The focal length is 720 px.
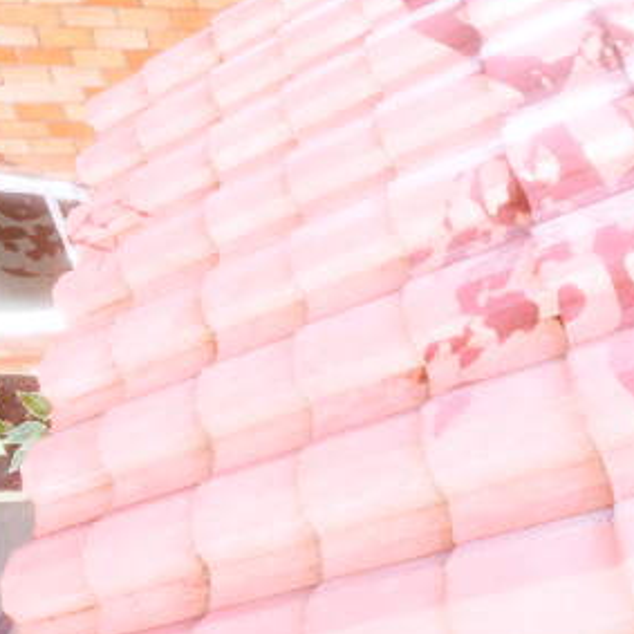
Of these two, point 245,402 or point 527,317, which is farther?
point 245,402

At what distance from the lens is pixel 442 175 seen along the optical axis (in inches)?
83.5

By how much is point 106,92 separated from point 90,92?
0.23 meters

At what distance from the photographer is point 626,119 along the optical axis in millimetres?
1839

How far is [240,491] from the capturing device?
6.82ft

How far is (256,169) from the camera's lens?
2.82 metres

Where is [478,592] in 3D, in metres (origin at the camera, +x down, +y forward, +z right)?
(0.59, 1.54, 0.36)

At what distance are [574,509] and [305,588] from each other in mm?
745

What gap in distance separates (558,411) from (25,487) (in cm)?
194

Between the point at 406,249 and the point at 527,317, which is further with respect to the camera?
the point at 406,249

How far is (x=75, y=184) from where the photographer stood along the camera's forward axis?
4.45 meters

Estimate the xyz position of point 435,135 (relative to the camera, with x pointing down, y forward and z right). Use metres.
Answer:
(-0.60, 2.30, 0.40)

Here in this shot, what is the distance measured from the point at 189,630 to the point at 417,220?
1.31 m

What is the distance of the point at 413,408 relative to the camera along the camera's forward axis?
194cm

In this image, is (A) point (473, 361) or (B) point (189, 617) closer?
(A) point (473, 361)

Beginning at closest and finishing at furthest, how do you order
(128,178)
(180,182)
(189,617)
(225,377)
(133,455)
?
1. (189,617)
2. (225,377)
3. (133,455)
4. (180,182)
5. (128,178)

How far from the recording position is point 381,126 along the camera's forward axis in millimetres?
2364

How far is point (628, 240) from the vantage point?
168cm

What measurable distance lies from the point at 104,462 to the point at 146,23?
217cm

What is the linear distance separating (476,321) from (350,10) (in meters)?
1.57

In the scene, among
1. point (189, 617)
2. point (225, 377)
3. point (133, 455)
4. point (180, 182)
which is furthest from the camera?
point (180, 182)

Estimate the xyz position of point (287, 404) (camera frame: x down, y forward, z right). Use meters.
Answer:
(0.26, 2.19, -0.08)

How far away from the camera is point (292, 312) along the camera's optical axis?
238 cm
